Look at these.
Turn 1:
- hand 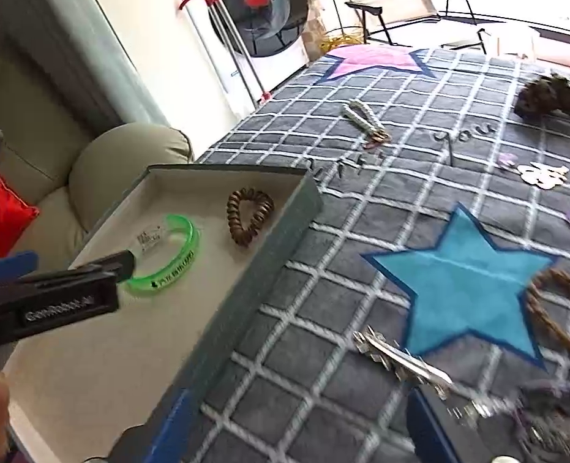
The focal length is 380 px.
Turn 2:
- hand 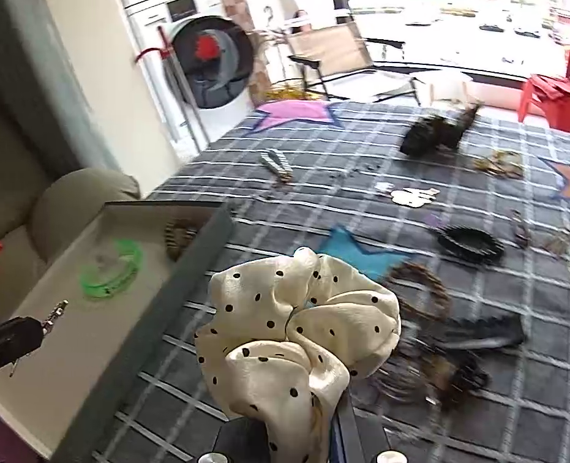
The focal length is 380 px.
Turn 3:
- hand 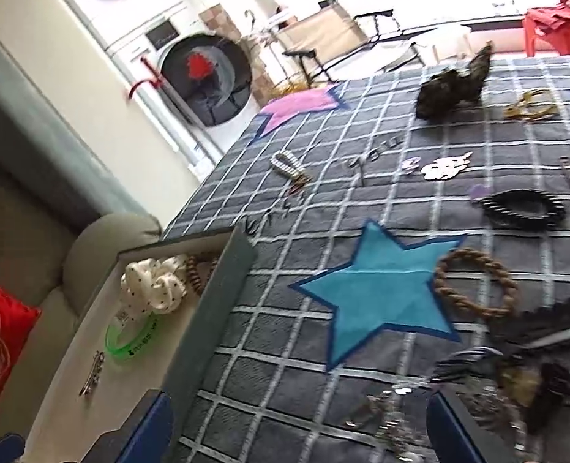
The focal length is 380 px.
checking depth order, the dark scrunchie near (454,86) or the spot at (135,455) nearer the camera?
The spot at (135,455)
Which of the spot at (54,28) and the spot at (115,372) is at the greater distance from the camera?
The spot at (54,28)
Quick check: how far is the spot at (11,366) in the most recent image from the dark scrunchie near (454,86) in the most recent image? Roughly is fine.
1085 millimetres
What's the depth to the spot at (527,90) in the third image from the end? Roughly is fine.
295 millimetres
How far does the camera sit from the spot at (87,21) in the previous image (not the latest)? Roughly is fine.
948 millimetres
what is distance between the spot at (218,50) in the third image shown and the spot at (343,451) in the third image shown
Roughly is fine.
1903 millimetres
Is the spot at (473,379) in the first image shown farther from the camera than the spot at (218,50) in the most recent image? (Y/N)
N
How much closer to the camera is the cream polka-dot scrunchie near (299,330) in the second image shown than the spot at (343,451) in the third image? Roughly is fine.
58 millimetres
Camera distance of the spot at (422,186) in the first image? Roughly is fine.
287 millimetres
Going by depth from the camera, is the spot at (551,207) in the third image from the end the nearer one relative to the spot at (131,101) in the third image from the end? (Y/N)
Y
